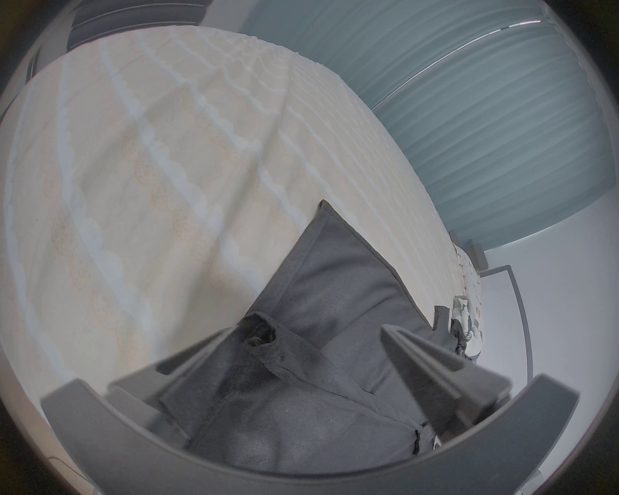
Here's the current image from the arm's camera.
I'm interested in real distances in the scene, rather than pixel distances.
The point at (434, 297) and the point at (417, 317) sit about 7.3 inches from each other.
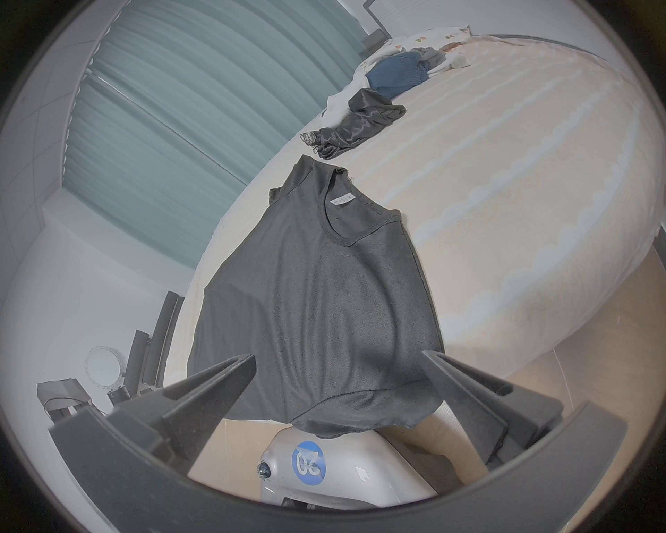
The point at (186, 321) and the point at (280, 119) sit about 62.8 inches from each other.
